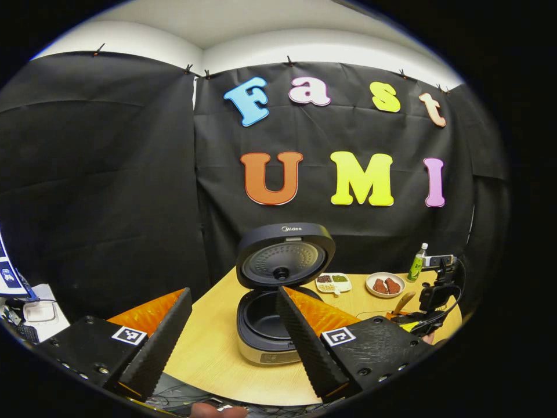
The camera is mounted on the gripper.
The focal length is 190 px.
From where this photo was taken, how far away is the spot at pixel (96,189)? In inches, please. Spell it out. Eighteen inches
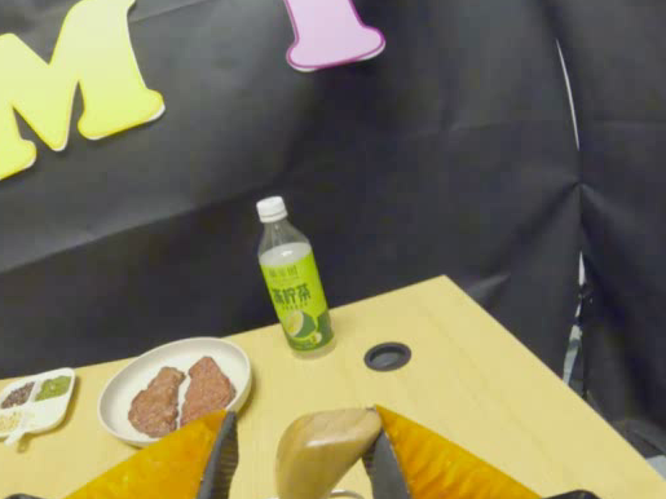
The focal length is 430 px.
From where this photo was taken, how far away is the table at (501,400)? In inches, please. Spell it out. Fourteen inches
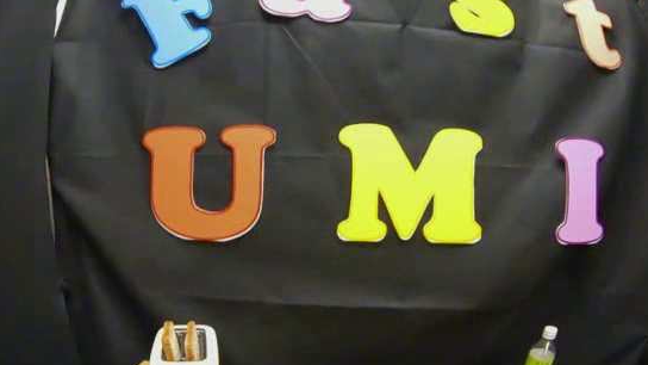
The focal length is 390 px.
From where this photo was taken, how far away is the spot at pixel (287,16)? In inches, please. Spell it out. Thirty-four inches
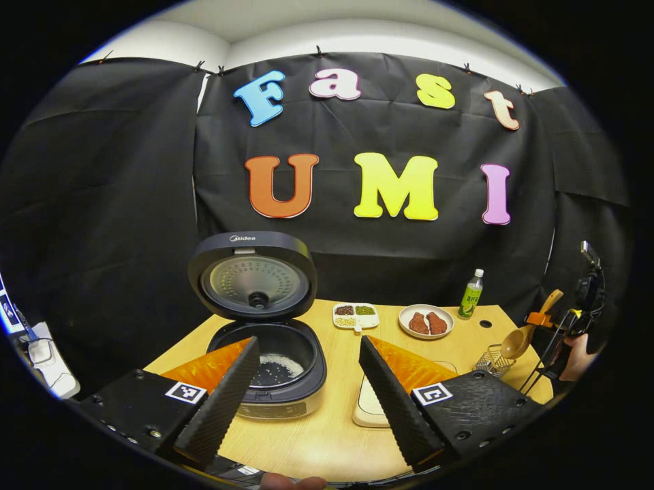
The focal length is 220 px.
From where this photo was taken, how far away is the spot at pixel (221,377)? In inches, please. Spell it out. Three inches
